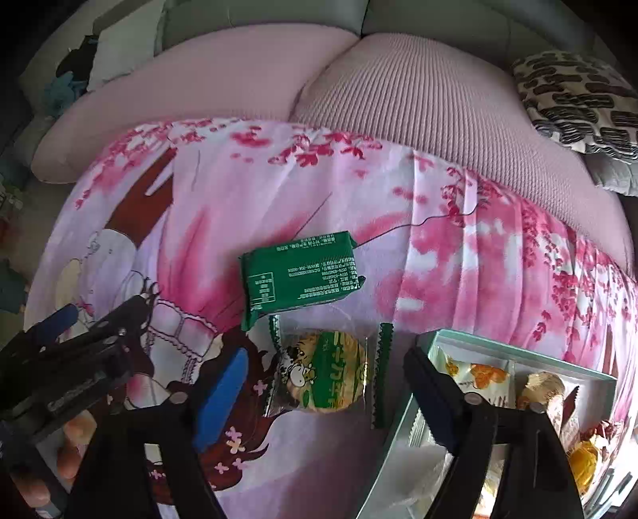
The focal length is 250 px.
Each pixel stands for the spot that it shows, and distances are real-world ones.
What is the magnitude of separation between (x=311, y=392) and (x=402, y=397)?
2.30 inches

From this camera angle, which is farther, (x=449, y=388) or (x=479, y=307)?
(x=479, y=307)

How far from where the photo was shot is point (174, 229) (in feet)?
0.573

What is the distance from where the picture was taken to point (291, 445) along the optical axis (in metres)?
0.136

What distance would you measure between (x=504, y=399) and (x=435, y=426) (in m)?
0.095

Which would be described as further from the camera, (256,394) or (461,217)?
(461,217)

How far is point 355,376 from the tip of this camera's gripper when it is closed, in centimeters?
2.4

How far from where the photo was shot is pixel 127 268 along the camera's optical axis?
0.164m

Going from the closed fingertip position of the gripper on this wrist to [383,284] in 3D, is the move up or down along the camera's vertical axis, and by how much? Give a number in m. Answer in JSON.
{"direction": "up", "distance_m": 0.034}

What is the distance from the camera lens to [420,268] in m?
0.170

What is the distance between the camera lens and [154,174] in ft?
0.643

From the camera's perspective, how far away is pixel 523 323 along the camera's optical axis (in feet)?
0.505

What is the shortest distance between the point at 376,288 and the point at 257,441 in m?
0.135

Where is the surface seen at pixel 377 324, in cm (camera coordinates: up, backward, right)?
(-2.9, -16.0, 3.6)

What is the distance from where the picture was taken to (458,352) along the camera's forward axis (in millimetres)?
136

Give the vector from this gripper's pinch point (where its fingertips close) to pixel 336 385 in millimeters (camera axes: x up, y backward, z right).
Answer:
(-22, -1, 6)

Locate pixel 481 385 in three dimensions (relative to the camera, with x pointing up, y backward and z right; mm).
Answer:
(-67, -124, 102)

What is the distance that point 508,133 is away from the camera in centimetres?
21.6

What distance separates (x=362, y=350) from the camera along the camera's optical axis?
0.135 m

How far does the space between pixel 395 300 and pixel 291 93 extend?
340mm

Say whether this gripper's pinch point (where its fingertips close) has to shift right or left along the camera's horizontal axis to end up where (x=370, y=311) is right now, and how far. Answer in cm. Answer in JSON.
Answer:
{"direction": "right", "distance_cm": 3.0}

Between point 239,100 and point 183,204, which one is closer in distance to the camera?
point 183,204

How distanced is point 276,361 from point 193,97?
16.35 inches

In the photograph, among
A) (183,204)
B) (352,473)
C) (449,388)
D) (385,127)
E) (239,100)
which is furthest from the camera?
(239,100)

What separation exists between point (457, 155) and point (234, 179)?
9.27 inches

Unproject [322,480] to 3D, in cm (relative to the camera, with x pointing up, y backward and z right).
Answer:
(-13.6, -12.8, -0.1)

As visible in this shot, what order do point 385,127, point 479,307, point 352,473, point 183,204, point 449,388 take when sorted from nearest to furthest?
point 449,388 → point 352,473 → point 479,307 → point 183,204 → point 385,127
